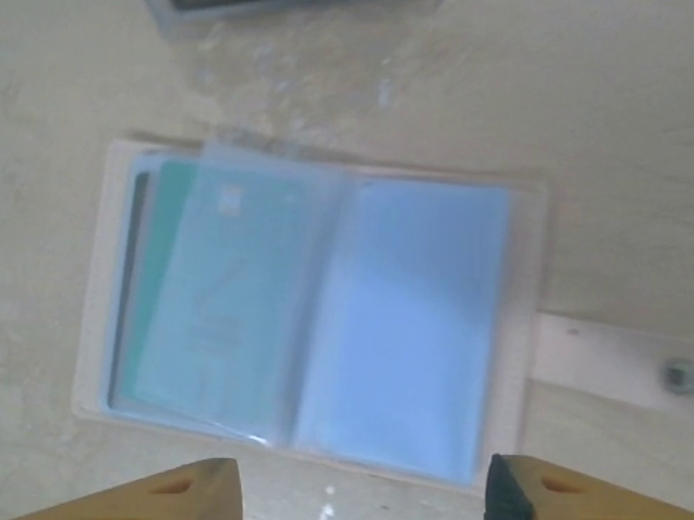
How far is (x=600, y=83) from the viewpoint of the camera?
0.633ft

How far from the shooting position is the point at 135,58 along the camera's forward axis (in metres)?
0.23

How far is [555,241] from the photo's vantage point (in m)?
0.19

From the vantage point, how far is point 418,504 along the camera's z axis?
0.20 metres

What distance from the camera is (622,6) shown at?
0.634 ft

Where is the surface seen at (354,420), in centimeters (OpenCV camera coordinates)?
(0.3, 5.5, 19.8)

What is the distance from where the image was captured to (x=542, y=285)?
192mm

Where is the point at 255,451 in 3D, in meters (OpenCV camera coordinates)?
(-0.033, 0.069, 0.209)

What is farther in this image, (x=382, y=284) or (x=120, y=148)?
(x=120, y=148)

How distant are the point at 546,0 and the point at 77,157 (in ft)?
0.60

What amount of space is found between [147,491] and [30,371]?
18.2 cm

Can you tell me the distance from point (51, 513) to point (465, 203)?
14.6 centimetres

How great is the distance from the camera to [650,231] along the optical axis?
0.19m

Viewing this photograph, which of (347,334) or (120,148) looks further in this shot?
(120,148)

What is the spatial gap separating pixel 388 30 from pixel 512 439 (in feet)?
0.49

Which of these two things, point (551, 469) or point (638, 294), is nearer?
point (551, 469)

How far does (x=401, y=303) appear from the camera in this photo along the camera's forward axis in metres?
0.20
